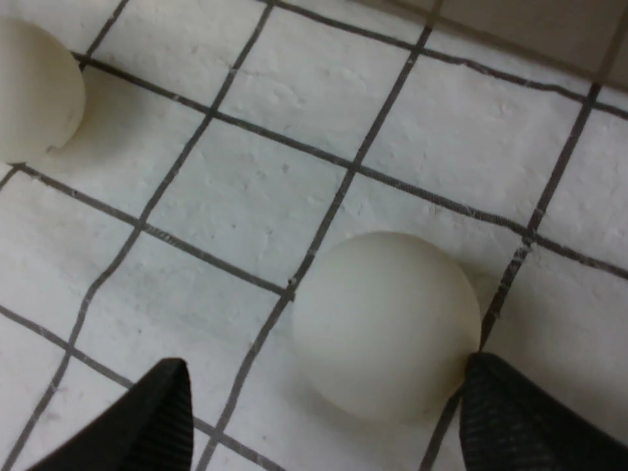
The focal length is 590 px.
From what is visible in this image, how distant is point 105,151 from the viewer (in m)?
0.18

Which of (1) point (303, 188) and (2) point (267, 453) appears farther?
(1) point (303, 188)

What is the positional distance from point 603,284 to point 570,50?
6.3 cm

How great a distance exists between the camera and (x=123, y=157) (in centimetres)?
17.9

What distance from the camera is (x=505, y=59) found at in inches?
6.52

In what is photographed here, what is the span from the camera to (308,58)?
0.18 meters

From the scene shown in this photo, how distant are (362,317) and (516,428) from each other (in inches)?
1.40

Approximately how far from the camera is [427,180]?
0.16m

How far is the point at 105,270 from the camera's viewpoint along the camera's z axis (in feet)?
0.55

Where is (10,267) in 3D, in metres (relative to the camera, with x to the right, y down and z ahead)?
(-0.090, 0.010, 0.174)

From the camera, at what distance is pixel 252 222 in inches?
6.49

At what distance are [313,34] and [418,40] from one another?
3.2 centimetres

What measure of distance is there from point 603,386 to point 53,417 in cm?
13.9

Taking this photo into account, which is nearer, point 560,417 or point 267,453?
point 560,417

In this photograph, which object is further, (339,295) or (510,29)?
(510,29)

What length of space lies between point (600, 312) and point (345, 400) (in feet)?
0.22

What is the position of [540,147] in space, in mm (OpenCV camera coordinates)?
(59, -23, 156)

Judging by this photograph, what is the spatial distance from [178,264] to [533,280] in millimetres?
93

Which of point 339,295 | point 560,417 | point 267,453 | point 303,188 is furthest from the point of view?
point 303,188

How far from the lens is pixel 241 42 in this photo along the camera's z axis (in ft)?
0.61

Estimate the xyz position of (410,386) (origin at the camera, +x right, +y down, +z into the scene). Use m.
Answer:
(0.019, 0.029, 0.115)

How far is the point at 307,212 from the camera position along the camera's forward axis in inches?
6.42

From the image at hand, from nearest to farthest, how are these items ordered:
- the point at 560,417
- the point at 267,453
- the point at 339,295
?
the point at 560,417 < the point at 339,295 < the point at 267,453
